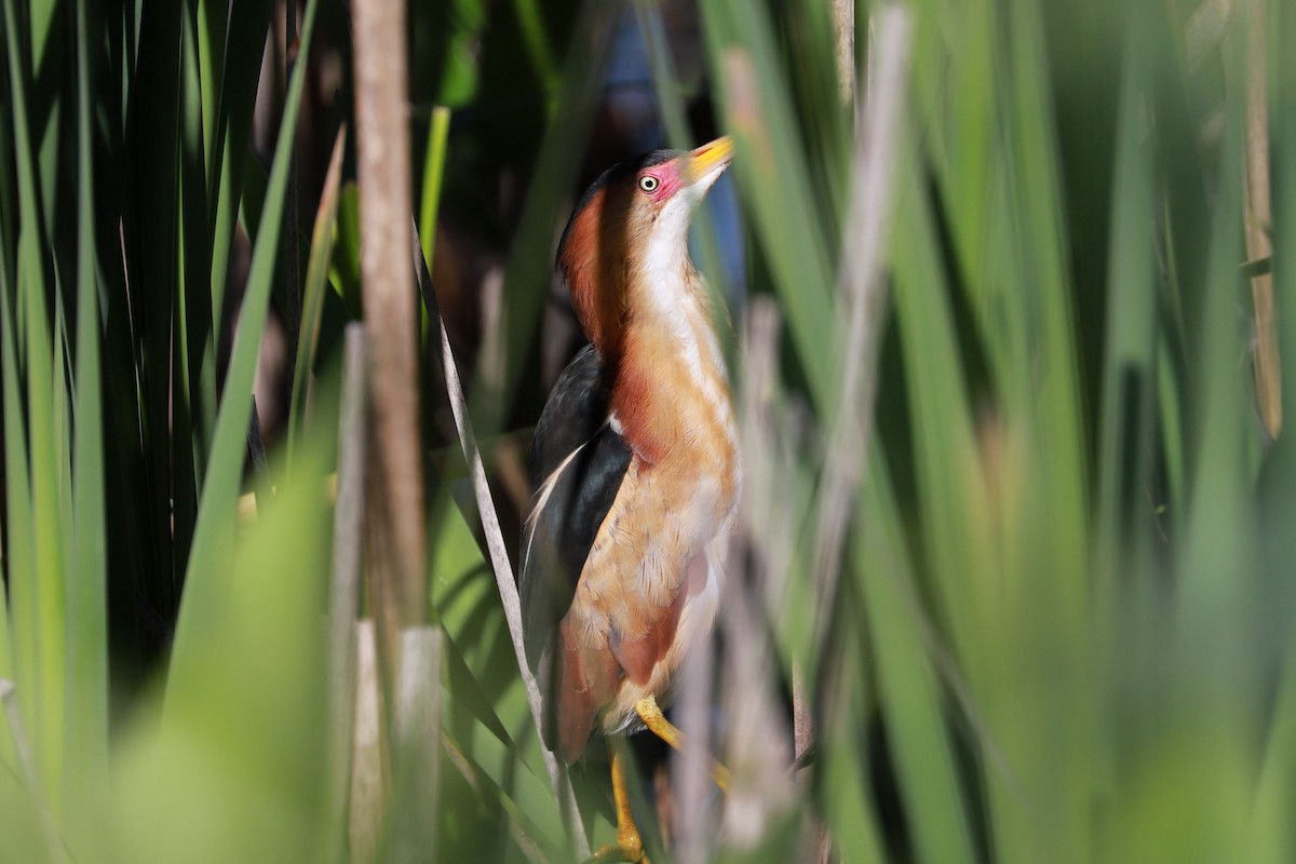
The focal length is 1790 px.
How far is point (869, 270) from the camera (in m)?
0.553
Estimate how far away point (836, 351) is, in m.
0.557
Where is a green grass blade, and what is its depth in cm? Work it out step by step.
Position in the image: (313, 293)
Edge pixels: (287, 469), (342, 127)
Apparent size = √((342 - 287)² + (469 - 127)²) = 346 px
Real size ≈ 13.0 cm
Depth = focal length · real size / apparent size = 1790 · 13.0 / 346 = 67.3 cm
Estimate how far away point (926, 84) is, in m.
0.572
